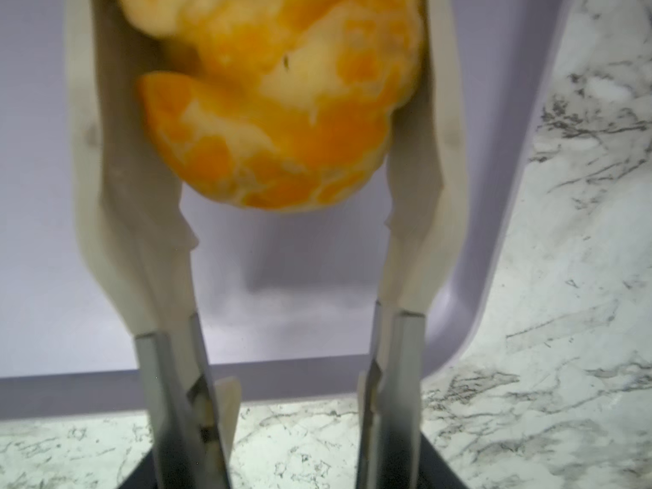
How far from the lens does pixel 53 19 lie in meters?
0.067

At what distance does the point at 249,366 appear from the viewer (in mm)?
120

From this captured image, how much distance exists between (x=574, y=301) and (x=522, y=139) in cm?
9.3

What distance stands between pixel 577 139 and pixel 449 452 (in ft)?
0.528

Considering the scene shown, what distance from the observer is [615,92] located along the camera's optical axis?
0.383 ft

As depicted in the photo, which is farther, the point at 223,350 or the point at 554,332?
the point at 554,332

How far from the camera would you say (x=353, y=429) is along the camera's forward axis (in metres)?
0.152

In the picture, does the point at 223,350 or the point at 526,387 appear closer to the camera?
the point at 223,350

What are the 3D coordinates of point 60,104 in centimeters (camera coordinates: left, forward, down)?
(7.6, 7.3, -3.7)

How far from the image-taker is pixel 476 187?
0.113 m

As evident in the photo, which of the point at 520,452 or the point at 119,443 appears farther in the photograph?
the point at 520,452

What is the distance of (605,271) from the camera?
0.148 m

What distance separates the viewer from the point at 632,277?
0.502 ft

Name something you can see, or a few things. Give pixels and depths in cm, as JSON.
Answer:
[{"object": "croissant", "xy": [279, 113], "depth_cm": 6.0}]

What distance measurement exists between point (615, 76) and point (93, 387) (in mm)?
225

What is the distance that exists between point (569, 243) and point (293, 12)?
0.477 ft

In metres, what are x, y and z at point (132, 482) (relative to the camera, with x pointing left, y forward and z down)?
(0.041, 0.057, 0.047)

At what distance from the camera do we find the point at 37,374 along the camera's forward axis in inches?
4.00
